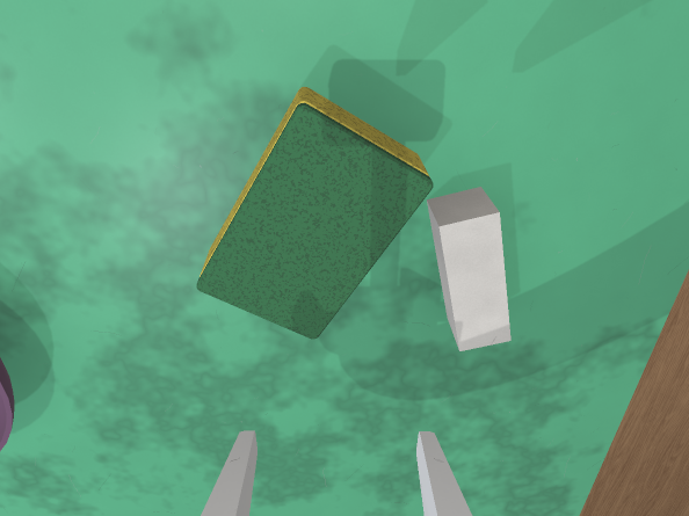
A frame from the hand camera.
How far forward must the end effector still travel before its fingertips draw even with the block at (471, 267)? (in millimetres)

114 mm

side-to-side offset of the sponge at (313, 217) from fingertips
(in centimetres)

left by 1.1 cm

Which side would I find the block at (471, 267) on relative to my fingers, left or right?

right

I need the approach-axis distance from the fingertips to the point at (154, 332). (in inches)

5.3 in

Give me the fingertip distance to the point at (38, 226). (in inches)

8.1 in

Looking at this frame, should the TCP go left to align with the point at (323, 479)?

yes

